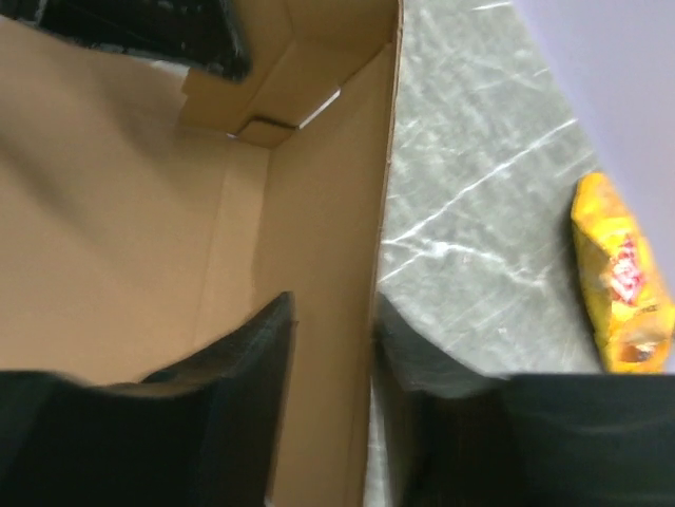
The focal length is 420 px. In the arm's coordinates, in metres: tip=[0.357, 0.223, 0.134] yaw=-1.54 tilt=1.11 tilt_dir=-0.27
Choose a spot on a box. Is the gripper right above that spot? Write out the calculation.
Box: at (170, 200)
Where the gripper would land: (238, 306)
Gap right in the picture ≈ -0.043 m
Gap up in the picture ≈ 0.058 m
Picture right, in the arm's axes = (cos(yaw), sin(yaw)) = (cos(-1.54), sin(-1.54)) = (0.031, -1.000)
Picture up, in the arm's axes = (-sin(yaw), cos(yaw)) = (1.000, 0.031)
Move = gap right × picture right + gap up × picture up = -0.043 × (0.031, -1.000) + 0.058 × (1.000, 0.031) = (0.057, 0.045) m
New position = tip + move = (0.357, 0.223) + (0.057, 0.045) = (0.414, 0.268) m
Length of the move = √(0.057² + 0.045²) = 0.073 m
Lined up (within 0.02 m)? 0.073 ≥ 0.02, so no
